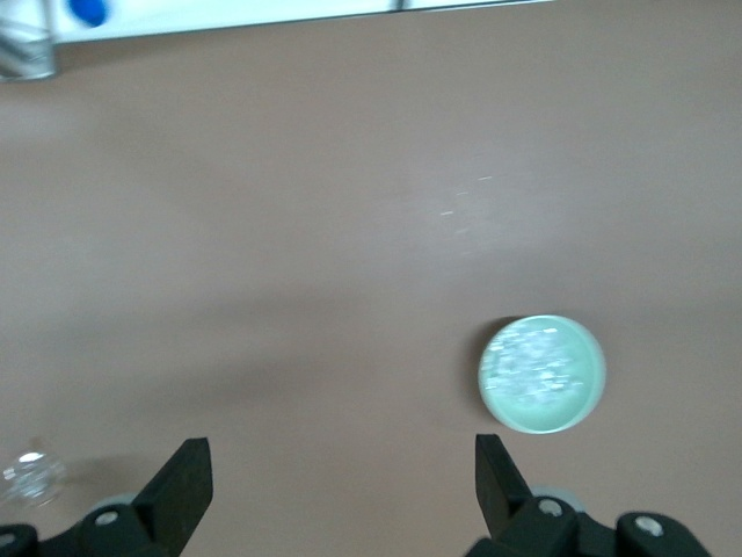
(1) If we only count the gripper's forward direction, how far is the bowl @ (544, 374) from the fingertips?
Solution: 35.8 cm.
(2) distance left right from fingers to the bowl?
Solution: Right by 21.7 cm.
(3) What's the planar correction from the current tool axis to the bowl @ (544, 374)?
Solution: Right by 21.7 cm, then down by 9.4 cm.
